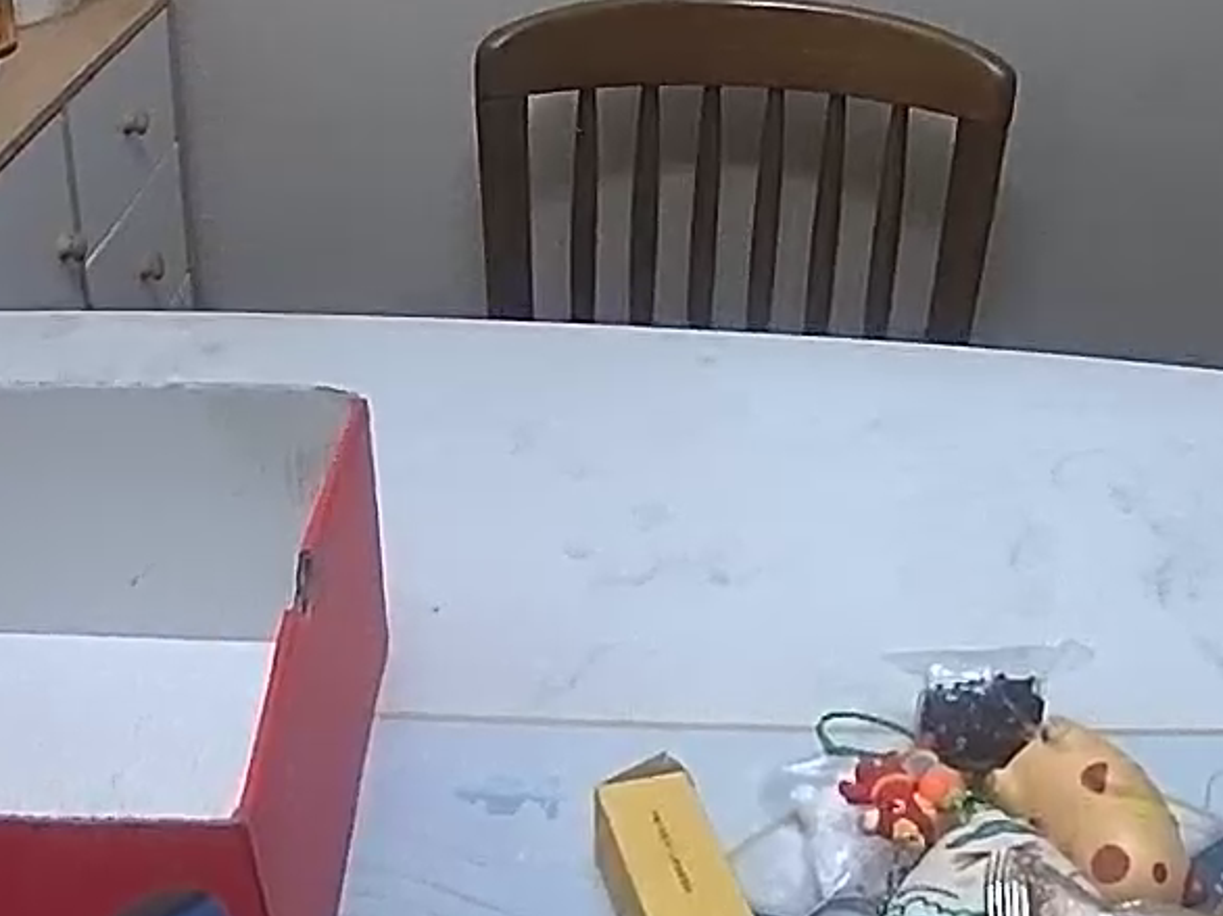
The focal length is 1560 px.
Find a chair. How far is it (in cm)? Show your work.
Pixel: (746, 165)
Opposite edges: (475, 147), (1000, 180)
Apparent size = √((1000 − 475)² + (180 − 147)²) = 526 px
True size ≈ 43.9 cm
Depth = focal length × true size / apparent size = 1560 × 43.9 / 526 = 130.2 cm
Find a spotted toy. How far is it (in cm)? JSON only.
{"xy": [1090, 791], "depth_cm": 47.1}
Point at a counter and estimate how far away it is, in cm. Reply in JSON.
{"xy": [996, 478], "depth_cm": 70.1}
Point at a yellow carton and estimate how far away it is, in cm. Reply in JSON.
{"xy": [673, 885], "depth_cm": 44.6}
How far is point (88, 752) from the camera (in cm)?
51.1
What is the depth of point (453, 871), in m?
0.485
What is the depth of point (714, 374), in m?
0.764
